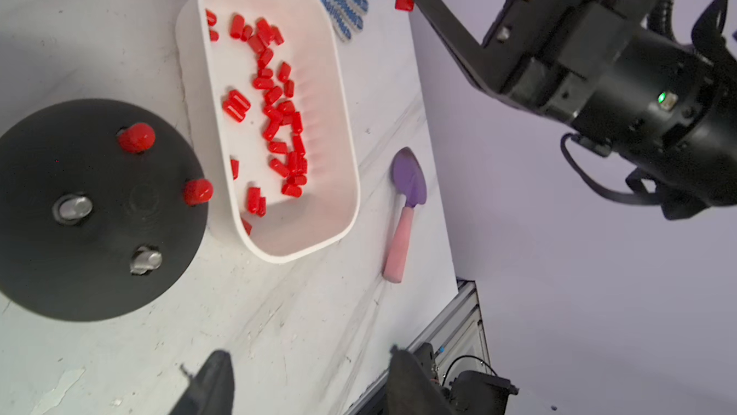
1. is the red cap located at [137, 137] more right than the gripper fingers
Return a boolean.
False
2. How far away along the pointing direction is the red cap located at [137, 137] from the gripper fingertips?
9.8 centimeters.
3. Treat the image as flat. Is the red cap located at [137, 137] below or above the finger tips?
Above.
